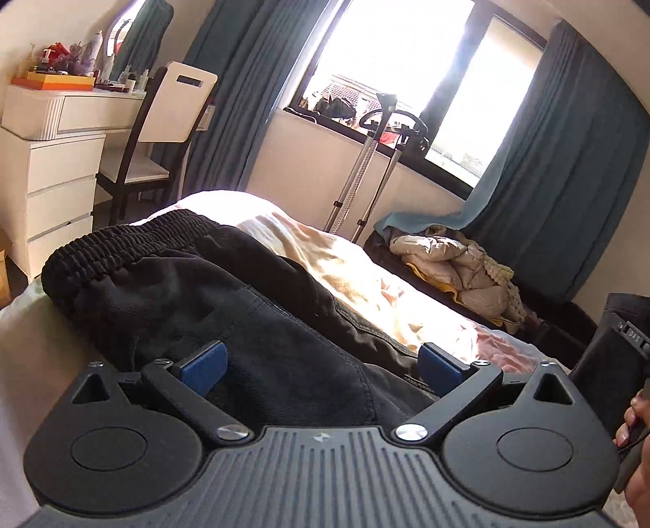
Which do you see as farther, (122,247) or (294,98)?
(294,98)

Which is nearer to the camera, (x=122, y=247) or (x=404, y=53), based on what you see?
(x=122, y=247)

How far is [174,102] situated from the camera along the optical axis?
0.953 m

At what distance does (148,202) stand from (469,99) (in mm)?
2163

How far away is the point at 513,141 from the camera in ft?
4.504

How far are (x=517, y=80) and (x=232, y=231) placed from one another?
2.101m

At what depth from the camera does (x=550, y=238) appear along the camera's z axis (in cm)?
156.2

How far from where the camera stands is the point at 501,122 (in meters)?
1.518

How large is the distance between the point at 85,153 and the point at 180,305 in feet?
3.224

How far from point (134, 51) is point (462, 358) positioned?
2352 mm

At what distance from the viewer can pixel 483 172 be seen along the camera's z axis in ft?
5.456

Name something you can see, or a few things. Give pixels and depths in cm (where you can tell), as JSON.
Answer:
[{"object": "white dresser", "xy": [49, 171]}, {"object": "beige jacket", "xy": [451, 268], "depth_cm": 127.5}, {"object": "bed", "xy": [366, 284], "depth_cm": 52.2}, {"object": "garment steamer stand", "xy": [363, 163], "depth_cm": 132.8}, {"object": "elastic waistband", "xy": [122, 240], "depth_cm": 22.5}]

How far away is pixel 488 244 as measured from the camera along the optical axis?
163.8cm

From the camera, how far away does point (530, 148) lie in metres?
1.360

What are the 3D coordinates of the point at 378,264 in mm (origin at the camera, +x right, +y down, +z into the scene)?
(256, -32, 1360)

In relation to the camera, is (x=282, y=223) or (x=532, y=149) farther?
(x=532, y=149)

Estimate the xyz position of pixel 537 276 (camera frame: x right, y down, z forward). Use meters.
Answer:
(1.458, 0.034, 1.680)

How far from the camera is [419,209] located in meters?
1.706
